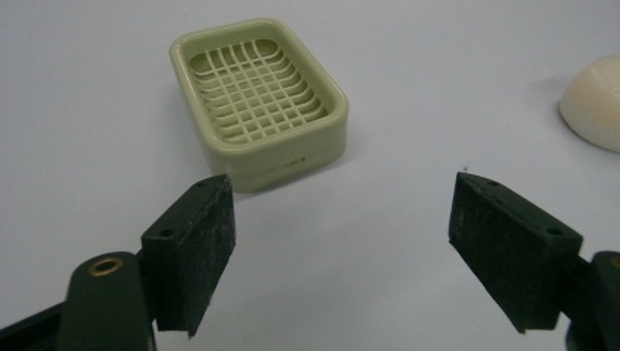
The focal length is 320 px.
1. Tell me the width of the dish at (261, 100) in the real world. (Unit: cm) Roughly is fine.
about 8 centimeters
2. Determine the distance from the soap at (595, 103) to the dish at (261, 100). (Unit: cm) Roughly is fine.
about 21 centimeters
